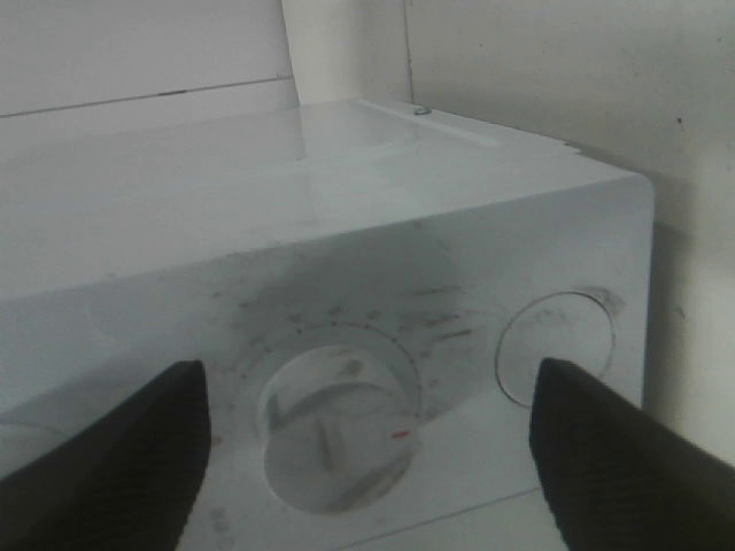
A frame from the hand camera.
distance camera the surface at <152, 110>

around 79.4 centimeters

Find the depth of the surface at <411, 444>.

around 13.5 centimeters

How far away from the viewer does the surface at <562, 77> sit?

around 21.1 centimeters

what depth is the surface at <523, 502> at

around 17.1 centimeters

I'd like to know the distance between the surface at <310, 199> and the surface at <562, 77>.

around 11.2 centimeters

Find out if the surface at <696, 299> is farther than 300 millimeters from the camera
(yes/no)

no

